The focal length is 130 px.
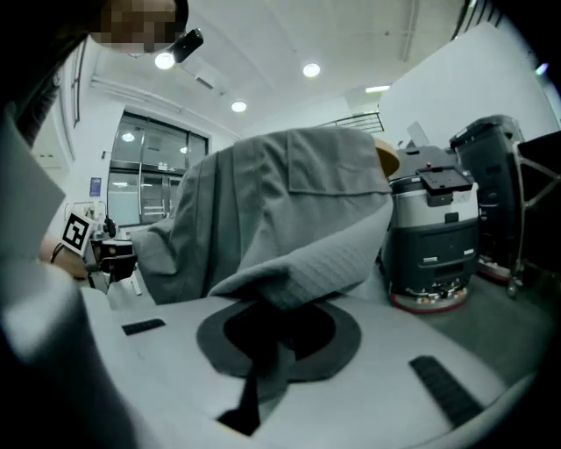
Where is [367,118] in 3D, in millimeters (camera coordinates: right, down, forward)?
(2919, -3452, 3418)

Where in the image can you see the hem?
[302, 281]

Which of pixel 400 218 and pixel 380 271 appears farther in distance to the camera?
pixel 380 271

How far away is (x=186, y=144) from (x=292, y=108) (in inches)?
179.03

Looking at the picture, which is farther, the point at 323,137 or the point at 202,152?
the point at 202,152

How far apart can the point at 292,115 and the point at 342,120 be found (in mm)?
2048

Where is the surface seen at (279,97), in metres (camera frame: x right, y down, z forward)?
(-0.138, -4.893, 4.213)

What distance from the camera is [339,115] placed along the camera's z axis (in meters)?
3.812

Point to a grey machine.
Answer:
[434, 238]

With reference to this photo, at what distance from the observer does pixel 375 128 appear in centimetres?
336.0

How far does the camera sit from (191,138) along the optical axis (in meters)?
4.249

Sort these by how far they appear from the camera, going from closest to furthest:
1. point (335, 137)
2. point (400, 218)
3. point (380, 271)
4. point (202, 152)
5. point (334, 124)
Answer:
point (335, 137)
point (400, 218)
point (380, 271)
point (334, 124)
point (202, 152)

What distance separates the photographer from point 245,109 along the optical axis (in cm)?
455.3

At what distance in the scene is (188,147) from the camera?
4117mm

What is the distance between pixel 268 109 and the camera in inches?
183.90

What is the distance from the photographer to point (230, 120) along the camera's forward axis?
4.949m

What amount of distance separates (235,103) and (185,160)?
279.2 centimetres

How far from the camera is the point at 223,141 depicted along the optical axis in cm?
523.1

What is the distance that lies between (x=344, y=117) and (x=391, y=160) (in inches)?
205.71
